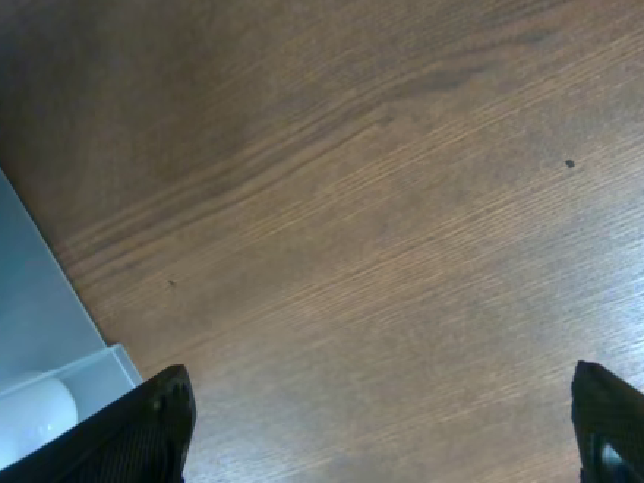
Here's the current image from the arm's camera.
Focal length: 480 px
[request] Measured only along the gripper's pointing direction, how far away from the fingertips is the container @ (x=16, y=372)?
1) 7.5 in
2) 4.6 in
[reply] 1
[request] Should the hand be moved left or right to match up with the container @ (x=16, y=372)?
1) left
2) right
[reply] 1
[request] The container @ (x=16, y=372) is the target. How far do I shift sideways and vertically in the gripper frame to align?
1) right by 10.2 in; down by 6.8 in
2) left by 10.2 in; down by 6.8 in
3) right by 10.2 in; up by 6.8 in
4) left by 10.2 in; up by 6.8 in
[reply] 2
